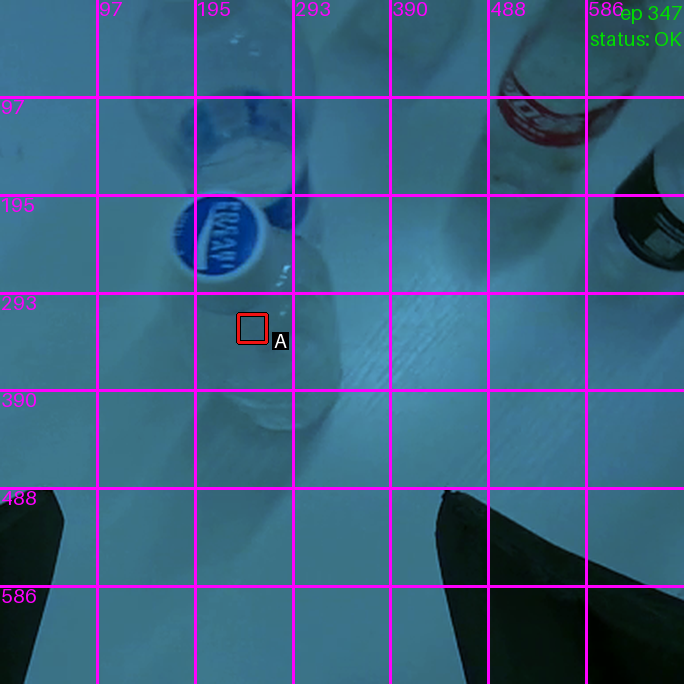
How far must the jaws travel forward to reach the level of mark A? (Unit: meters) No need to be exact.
Around 0.09 m forward.

